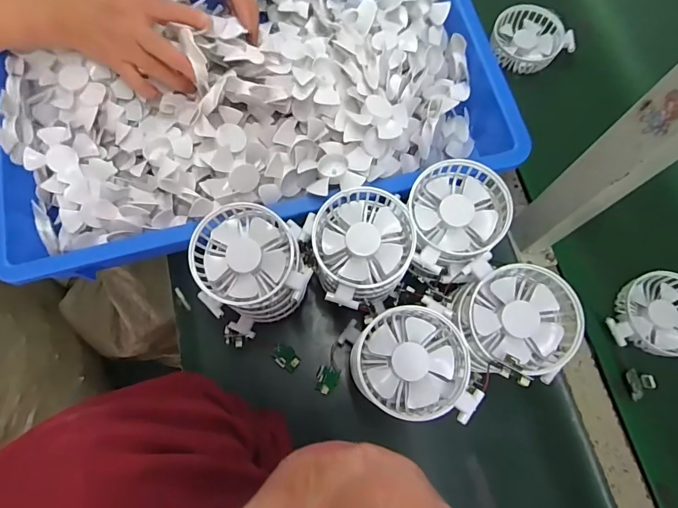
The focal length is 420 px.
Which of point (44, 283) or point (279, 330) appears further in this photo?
point (44, 283)

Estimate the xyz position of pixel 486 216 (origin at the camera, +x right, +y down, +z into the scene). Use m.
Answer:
(0.144, -0.036, 0.419)

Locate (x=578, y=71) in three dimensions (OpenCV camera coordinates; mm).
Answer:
(316, -241, 575)

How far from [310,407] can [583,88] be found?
538 millimetres

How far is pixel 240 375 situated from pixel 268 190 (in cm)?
20.6

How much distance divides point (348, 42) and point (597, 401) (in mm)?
460

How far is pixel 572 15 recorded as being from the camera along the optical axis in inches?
23.06

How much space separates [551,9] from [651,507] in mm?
613

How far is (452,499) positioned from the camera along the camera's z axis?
43.2 cm

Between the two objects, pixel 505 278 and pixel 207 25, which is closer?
pixel 505 278

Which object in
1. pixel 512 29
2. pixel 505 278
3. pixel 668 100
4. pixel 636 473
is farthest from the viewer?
pixel 512 29

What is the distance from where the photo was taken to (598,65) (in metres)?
0.555

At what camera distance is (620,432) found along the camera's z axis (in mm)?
435

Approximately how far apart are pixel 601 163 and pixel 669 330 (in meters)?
0.240

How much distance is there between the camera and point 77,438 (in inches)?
6.35

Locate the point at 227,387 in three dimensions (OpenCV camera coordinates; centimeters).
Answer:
(-12.4, 14.7, 44.9)

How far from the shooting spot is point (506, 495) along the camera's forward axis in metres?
0.419

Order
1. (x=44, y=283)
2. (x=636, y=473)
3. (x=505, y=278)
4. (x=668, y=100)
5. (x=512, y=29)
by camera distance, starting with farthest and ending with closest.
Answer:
(x=44, y=283) → (x=512, y=29) → (x=636, y=473) → (x=505, y=278) → (x=668, y=100)

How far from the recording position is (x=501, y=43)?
569mm

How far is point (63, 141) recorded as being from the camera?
0.450m

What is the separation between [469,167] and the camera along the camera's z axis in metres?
0.395

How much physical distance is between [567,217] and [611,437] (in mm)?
235

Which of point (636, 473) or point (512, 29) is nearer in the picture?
point (636, 473)
